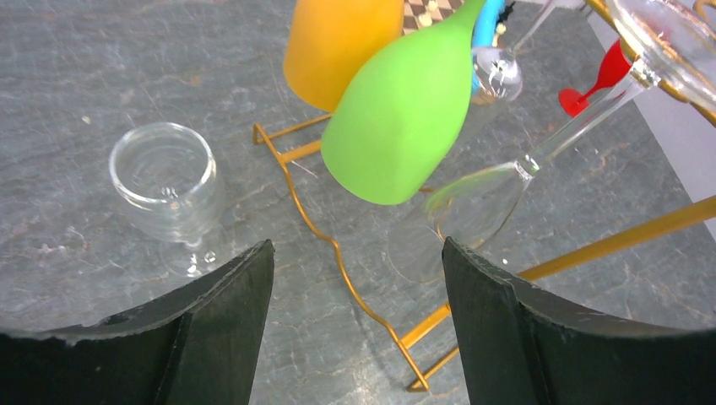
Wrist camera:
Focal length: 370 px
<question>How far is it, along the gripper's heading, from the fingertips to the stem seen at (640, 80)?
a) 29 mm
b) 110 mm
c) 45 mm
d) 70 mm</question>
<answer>c)</answer>
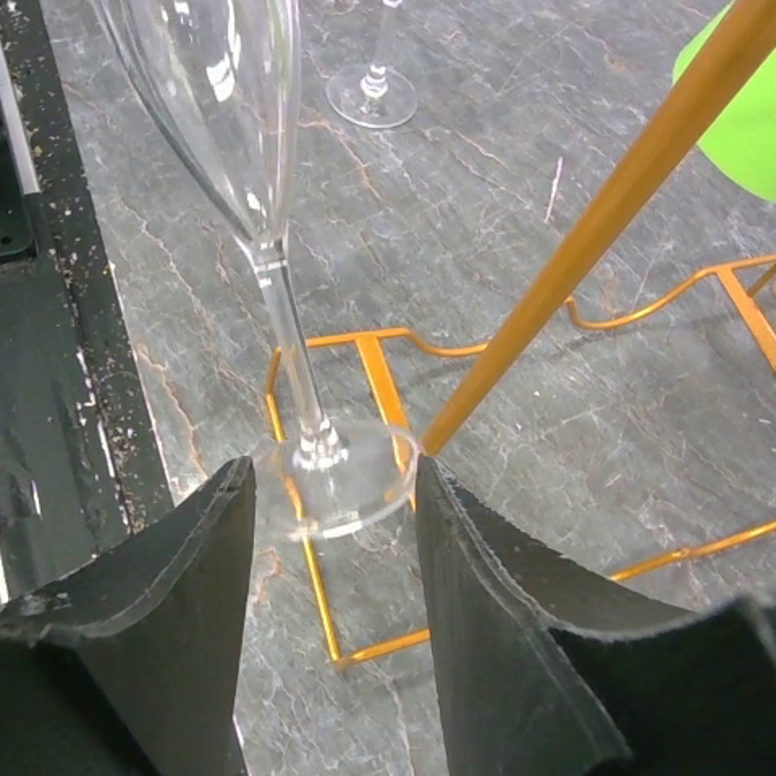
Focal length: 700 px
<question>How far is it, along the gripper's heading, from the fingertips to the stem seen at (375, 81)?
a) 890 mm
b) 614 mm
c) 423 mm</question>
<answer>c)</answer>
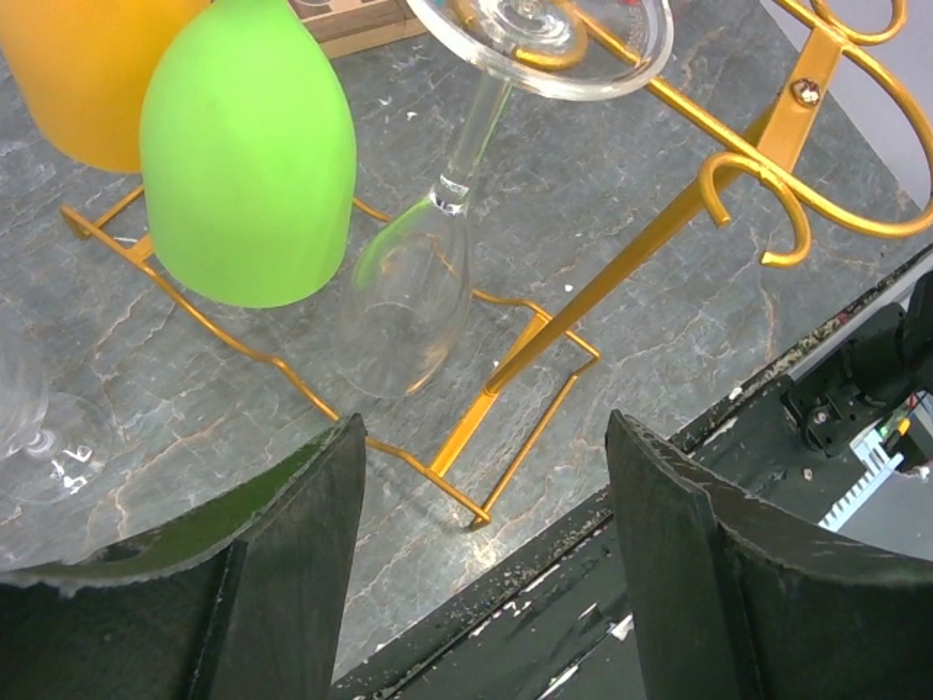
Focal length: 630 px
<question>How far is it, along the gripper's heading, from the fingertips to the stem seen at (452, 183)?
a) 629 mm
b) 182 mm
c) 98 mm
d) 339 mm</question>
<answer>c)</answer>
